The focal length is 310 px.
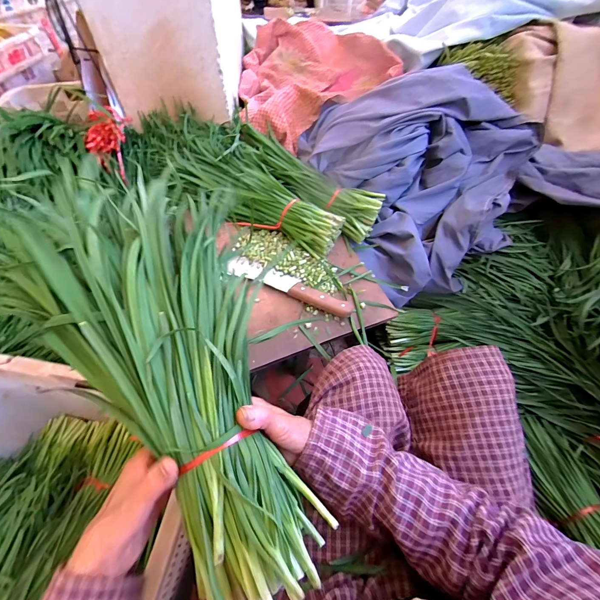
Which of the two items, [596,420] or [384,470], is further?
[596,420]

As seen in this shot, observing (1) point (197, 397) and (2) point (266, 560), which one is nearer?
(2) point (266, 560)

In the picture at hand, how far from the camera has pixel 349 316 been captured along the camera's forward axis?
55.8 cm

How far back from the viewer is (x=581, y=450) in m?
0.650

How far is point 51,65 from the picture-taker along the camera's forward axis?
4.426 ft

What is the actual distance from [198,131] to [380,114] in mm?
445

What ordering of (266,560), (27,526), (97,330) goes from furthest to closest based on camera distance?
(27,526) → (97,330) → (266,560)

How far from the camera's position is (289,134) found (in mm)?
752

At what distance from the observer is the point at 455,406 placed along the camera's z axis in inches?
17.14

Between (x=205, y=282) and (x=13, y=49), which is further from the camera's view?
(x=13, y=49)

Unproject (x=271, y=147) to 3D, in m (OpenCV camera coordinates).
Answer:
(-0.070, -0.367, 0.716)

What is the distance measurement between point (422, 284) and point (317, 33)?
107.0 centimetres

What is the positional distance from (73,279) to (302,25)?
1.285 metres

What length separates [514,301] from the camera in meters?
0.734

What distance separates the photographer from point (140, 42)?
2.021 feet

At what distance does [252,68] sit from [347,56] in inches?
13.77

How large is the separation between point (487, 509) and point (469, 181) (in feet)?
2.049

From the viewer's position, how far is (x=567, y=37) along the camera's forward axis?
78.5cm

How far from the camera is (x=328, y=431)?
0.345 meters

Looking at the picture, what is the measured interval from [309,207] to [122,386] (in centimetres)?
46.9

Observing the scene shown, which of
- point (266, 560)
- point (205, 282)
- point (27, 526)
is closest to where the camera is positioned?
point (266, 560)

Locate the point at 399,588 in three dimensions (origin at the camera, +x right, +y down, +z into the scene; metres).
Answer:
(0.110, 0.319, 0.359)

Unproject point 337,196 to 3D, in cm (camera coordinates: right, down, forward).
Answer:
(8.0, -22.9, 66.1)
